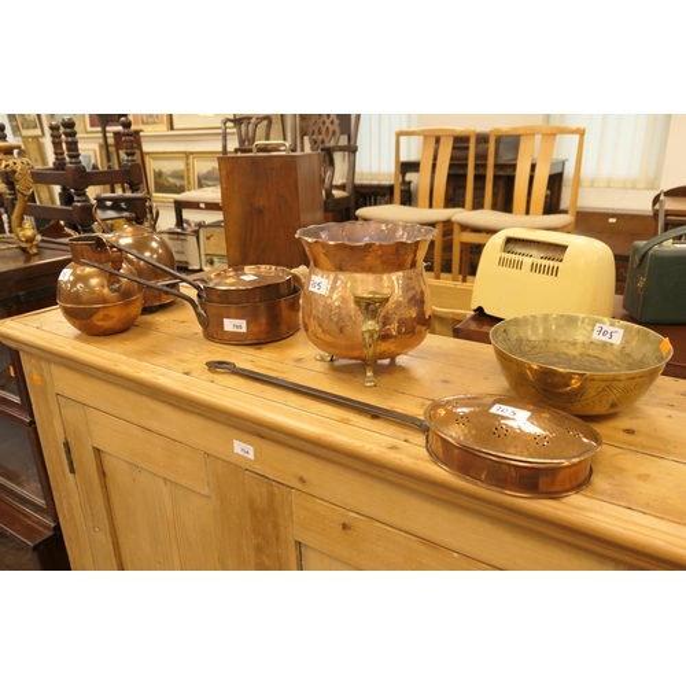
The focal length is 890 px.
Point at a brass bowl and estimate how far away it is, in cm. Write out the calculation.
Position in the image: (579, 361)
Opposite edges: (495, 353), (663, 368)
Size in the image = sqrt((663 - 495)^2 + (368 - 353)^2) = 169 px
Actual size ≈ 26.8 cm
Depth = focal length * actual size / size in the image = 890 * 26.8 / 169 = 141.1 cm
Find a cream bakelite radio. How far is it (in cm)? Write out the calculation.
Position in the image: (543, 275)
Opposite edges: (476, 275), (615, 276)
Size in the image = sqrt((615 - 476)^2 + (276 - 275)^2) = 139 px
Actual size ≈ 28.0 cm
Depth = focal length * actual size / size in the image = 890 * 28.0 / 139 = 179.3 cm
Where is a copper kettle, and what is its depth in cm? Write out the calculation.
Position in the image: (146, 249)
Opposite edges: (125, 214), (169, 302)
Size in the image = sqrt((169 - 125)^2 + (302 - 214)^2) = 98 px
Actual size ≈ 20.4 cm
Depth = focal length * actual size / size in the image = 890 * 20.4 / 98 = 185.3 cm
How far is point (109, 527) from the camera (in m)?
1.856
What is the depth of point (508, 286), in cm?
185.5
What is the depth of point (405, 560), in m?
1.362
